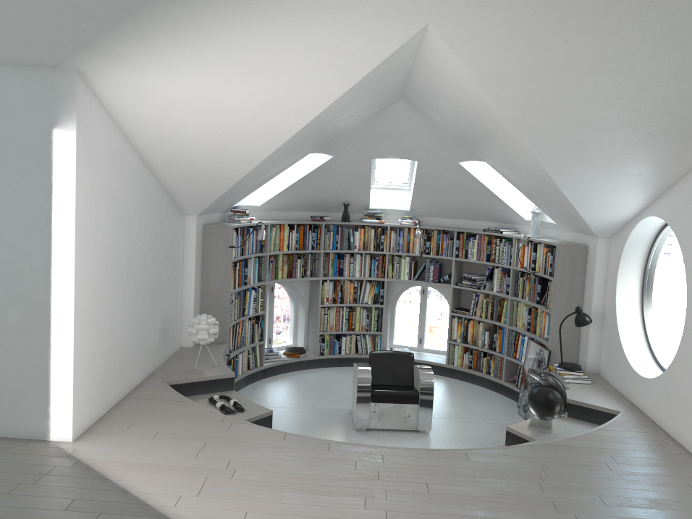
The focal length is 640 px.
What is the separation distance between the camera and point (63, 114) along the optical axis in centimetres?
432

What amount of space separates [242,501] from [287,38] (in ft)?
9.19

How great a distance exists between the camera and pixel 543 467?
15.1ft

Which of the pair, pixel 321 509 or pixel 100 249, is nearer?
pixel 321 509

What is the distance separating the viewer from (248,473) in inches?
168

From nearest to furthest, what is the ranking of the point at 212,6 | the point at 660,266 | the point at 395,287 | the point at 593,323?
the point at 212,6 < the point at 593,323 < the point at 395,287 < the point at 660,266

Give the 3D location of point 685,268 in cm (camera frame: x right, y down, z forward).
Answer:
(274, 7, 521)

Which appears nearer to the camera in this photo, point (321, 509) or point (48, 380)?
point (321, 509)

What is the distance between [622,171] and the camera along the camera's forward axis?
17.3ft

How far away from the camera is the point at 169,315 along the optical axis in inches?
263

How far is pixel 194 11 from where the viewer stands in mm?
3619

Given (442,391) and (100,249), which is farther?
(442,391)

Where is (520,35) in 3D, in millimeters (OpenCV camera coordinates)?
(1000, -1284, 3650)

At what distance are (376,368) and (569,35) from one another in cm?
453

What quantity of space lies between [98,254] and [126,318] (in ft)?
2.81

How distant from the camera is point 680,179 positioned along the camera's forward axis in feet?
17.6

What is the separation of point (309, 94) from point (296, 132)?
1.97 ft

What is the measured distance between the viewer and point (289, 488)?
13.5 feet

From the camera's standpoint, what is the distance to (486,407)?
7.80 metres

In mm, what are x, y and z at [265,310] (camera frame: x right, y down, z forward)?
(-1041, 652, 8293)

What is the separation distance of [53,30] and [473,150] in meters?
4.47

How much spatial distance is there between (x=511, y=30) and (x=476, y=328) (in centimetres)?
555

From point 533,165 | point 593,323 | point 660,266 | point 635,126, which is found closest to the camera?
point 635,126
